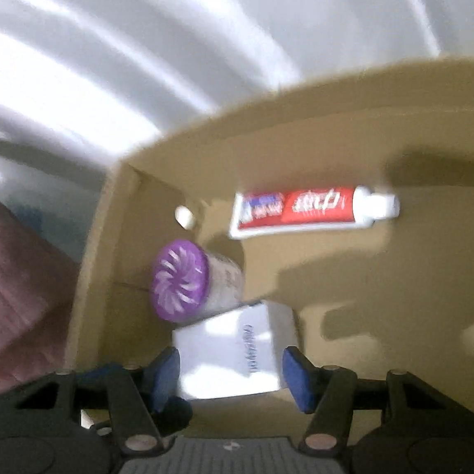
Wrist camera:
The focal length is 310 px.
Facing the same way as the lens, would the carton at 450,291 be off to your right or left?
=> Right.
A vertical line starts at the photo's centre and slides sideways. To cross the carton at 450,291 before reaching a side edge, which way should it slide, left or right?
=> Right.
